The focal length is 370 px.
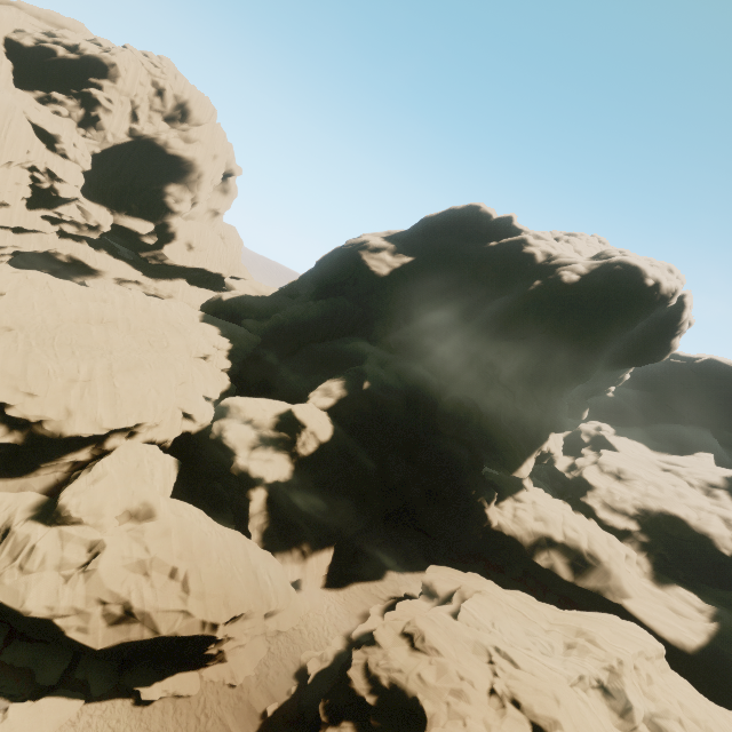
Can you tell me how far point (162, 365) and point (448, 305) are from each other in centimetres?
3220

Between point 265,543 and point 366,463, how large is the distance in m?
9.94

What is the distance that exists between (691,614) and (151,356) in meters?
50.7

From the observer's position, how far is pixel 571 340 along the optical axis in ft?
121

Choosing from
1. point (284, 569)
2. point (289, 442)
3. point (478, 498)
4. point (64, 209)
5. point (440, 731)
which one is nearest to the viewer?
point (440, 731)

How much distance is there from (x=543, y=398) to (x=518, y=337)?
686 centimetres

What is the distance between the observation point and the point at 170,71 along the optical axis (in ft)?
216

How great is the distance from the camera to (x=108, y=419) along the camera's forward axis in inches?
994

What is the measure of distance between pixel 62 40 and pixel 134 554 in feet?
264

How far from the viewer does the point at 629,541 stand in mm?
36188

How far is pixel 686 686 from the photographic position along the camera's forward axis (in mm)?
18609

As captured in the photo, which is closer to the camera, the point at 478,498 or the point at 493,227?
the point at 478,498

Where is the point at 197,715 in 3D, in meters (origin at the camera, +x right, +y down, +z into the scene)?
(-8.28, 17.14, 17.95)

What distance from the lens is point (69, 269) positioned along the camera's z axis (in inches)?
2798

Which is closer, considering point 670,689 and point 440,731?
point 440,731

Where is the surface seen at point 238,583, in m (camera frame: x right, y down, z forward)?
(-7.33, 12.53, 21.05)

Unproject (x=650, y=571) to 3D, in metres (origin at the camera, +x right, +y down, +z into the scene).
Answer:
(26.48, 19.12, 34.09)

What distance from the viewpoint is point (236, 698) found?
62.1ft

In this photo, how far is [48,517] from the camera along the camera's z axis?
68.7 ft

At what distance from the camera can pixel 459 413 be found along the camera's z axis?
37.6 metres

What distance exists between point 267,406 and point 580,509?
34.3 metres

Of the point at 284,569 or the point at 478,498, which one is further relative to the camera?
the point at 478,498

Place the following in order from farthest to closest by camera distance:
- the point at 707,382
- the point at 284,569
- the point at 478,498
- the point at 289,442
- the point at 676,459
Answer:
the point at 707,382, the point at 676,459, the point at 478,498, the point at 289,442, the point at 284,569
